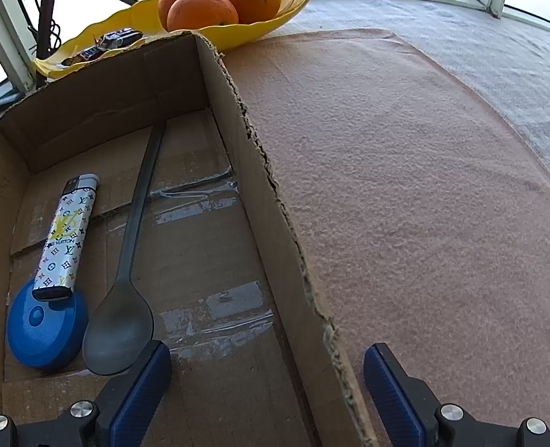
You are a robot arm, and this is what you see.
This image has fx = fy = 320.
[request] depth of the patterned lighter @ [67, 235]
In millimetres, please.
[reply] Approx. 132 mm.
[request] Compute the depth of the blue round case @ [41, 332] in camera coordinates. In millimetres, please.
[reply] Approx. 109 mm.
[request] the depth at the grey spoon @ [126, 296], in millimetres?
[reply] Approx. 129 mm.
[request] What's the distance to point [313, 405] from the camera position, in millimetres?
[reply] Approx. 93 mm.
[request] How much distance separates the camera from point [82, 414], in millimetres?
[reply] Approx. 60 mm.
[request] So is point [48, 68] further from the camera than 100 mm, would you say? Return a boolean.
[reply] True
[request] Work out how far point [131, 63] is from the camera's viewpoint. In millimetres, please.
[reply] Approx. 171 mm.
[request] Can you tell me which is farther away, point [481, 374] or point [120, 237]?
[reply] Point [120, 237].
